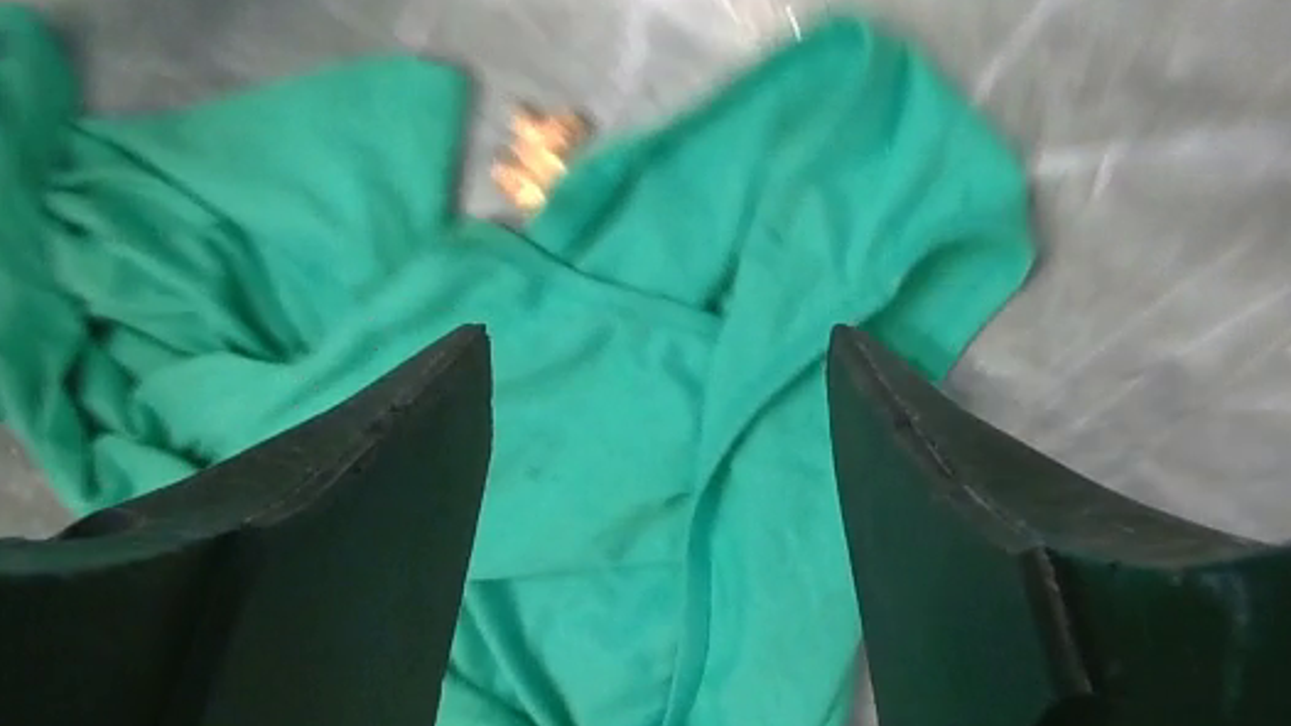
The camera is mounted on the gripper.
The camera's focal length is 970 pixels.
<question>Poking the cloth at (150, 293) so it moves toward the image's vertical centre line: left or right side?
Options: left | right</question>
<answer>left</answer>
<question>Say the cloth at (150, 293) is blown leftward. Does it drift toward the middle or the edge of the image?
Options: the middle | the edge</question>
<answer>the edge</answer>
